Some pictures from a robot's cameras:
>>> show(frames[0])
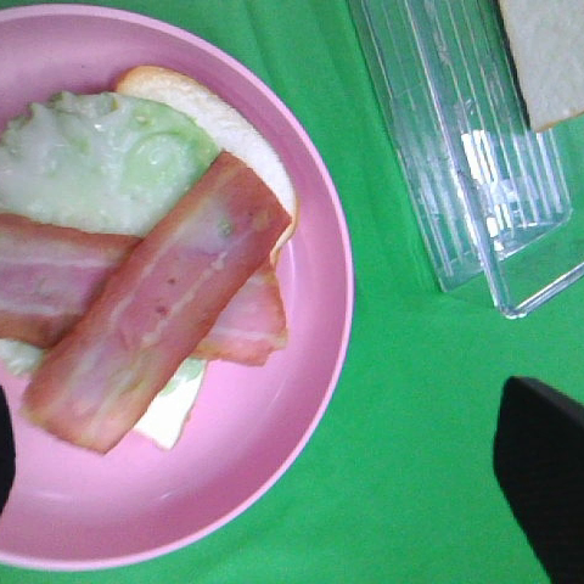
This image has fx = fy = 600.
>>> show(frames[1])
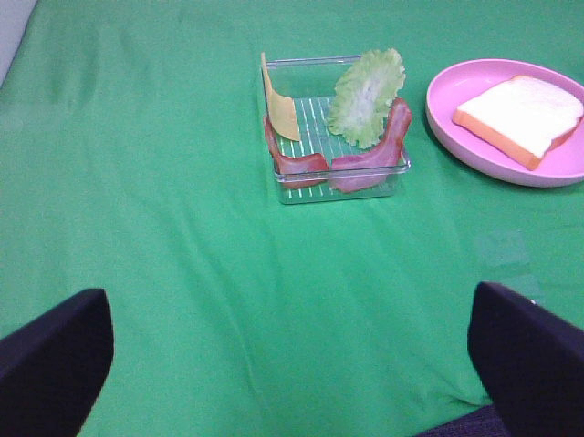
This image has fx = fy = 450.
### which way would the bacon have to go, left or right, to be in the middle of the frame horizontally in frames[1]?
Left.

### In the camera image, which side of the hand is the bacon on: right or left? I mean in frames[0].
Left.

